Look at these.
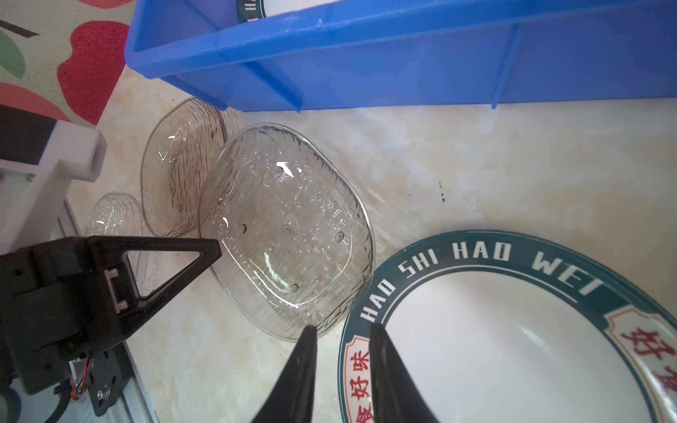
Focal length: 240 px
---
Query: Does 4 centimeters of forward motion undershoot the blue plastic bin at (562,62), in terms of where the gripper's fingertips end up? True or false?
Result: True
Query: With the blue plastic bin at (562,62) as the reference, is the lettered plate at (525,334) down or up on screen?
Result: down
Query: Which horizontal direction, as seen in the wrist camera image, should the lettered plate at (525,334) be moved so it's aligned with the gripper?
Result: left
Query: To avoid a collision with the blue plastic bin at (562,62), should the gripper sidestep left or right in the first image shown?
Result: left
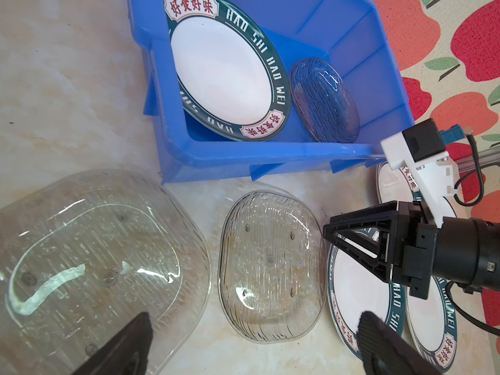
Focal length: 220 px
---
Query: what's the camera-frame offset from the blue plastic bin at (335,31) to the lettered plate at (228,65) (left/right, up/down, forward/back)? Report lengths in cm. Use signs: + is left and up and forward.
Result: [16.9, -11.4, -10.8]
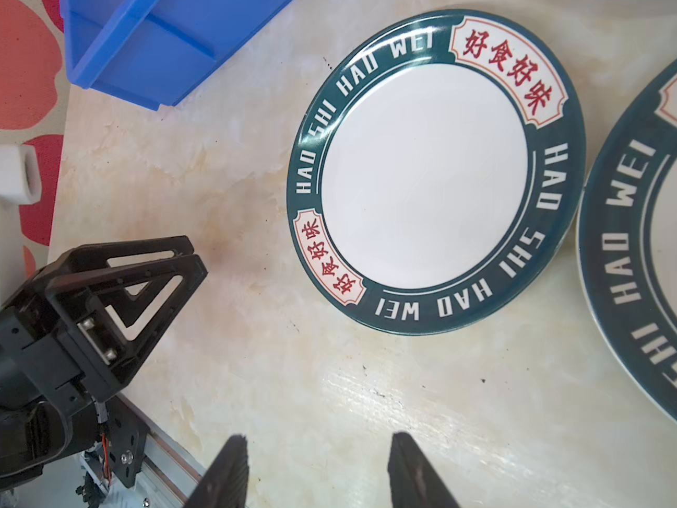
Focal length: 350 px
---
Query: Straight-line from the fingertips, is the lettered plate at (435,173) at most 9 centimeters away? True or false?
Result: False
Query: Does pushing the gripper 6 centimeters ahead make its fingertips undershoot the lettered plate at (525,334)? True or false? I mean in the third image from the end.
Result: False
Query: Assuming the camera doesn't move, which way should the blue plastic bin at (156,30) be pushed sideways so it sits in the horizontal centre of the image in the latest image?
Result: right
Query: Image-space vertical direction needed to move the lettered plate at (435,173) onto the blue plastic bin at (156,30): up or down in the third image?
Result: up
